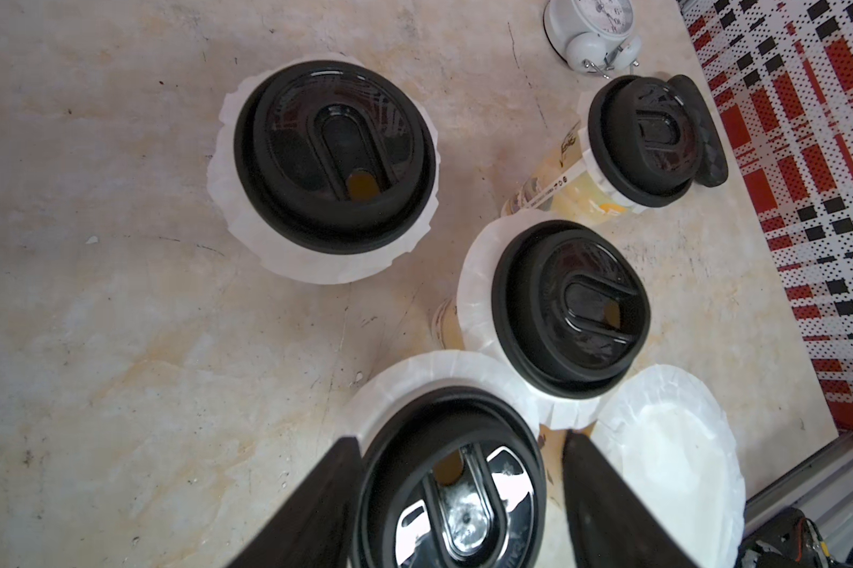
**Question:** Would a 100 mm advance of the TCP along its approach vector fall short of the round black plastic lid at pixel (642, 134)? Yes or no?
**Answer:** Yes.

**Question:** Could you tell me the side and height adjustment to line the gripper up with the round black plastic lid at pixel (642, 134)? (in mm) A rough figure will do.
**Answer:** Right by 119 mm, up by 44 mm.

